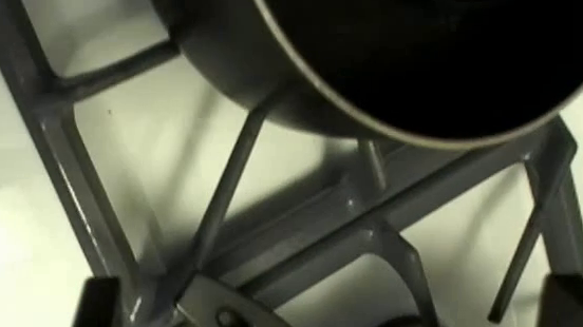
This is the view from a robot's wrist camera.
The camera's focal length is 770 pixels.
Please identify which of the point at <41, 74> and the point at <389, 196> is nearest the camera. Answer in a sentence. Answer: The point at <41, 74> is the nearer one.
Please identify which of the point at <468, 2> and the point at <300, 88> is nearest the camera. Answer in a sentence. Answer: The point at <300, 88> is the nearer one.
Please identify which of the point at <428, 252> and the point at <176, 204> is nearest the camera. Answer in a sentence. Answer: The point at <176, 204> is the nearer one.
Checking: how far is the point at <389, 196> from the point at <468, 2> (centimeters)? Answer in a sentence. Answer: My estimate is 10.6 cm.
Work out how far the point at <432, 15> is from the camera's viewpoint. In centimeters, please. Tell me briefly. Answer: 32.8 cm.
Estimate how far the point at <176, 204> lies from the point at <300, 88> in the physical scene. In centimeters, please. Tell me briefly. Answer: roughly 12.2 cm
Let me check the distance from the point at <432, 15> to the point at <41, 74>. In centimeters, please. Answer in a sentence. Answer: It's about 15.8 cm.
